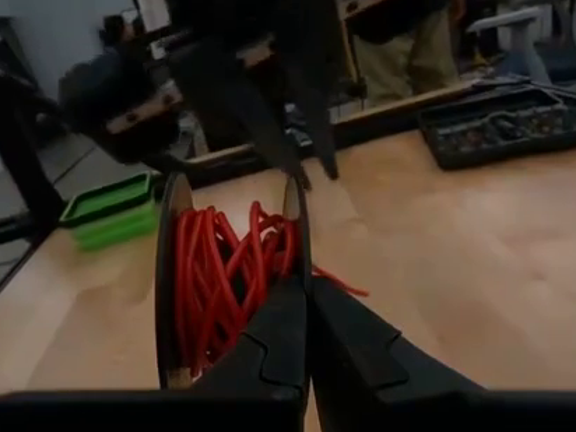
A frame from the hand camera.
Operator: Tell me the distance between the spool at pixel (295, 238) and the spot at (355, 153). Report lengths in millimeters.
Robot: 558
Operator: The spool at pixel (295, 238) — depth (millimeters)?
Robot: 118
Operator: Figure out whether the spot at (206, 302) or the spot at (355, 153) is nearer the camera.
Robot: spot at (206, 302)
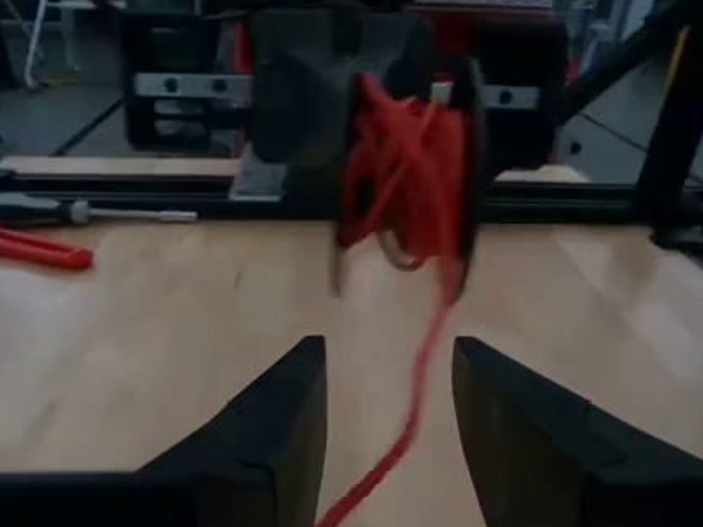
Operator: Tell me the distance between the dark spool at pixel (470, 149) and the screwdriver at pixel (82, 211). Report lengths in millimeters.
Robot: 459
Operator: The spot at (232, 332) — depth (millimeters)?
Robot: 369
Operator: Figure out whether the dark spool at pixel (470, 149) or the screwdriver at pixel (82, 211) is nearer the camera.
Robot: dark spool
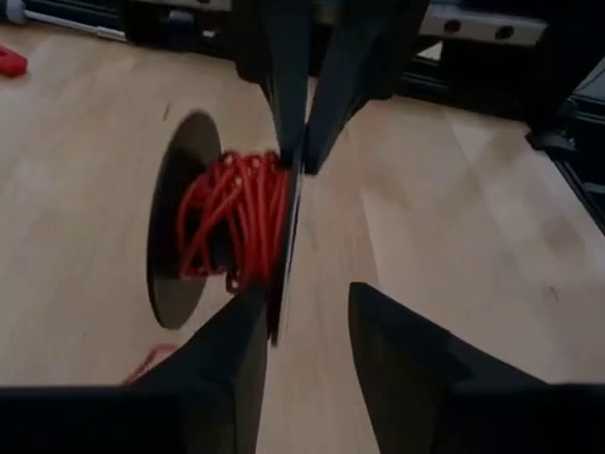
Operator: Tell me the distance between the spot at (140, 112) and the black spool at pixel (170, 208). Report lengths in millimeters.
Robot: 250
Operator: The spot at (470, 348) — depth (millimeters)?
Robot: 72
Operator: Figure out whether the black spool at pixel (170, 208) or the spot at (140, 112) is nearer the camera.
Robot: black spool at pixel (170, 208)
